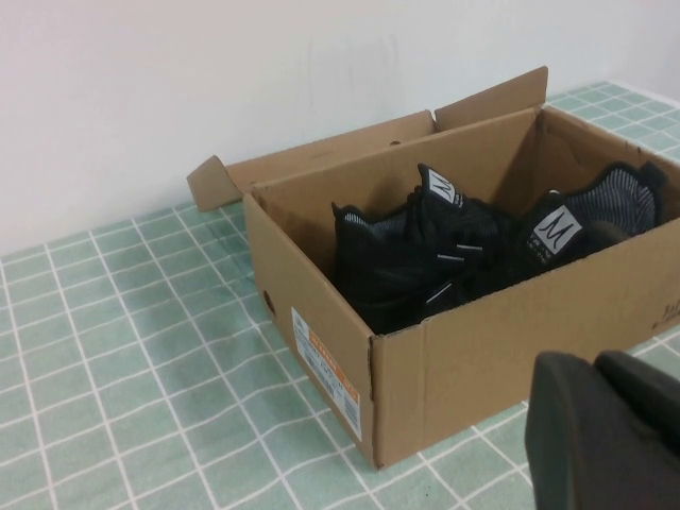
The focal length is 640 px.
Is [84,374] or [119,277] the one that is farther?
[119,277]

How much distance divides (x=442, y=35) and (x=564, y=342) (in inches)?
18.25

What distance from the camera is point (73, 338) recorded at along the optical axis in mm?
565

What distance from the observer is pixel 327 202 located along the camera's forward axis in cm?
55.2

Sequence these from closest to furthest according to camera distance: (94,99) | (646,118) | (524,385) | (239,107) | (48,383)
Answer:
(524,385)
(48,383)
(94,99)
(239,107)
(646,118)

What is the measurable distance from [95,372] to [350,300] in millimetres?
218

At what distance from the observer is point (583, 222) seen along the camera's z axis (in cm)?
49.1

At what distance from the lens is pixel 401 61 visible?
0.776 meters

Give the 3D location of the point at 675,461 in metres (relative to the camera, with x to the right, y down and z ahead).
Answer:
(0.040, 0.023, 0.076)

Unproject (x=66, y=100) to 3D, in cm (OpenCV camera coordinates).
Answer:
(-25.8, -15.7, 61.9)

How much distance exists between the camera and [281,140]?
760mm

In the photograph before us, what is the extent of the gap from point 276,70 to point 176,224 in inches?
7.91

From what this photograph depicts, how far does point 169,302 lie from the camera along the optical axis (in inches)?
23.47

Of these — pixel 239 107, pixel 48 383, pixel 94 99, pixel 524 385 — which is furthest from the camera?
pixel 239 107

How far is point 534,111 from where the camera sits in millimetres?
599

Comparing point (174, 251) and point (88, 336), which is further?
point (174, 251)

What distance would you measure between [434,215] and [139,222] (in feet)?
1.155

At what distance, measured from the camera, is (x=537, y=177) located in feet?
2.081

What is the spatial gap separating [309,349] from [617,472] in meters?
0.413

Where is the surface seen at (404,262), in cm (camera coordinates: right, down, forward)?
(5.5, -0.1, 51.8)

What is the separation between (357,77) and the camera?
75.9cm

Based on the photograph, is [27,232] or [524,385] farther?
[27,232]

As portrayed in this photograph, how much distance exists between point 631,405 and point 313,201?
0.464m
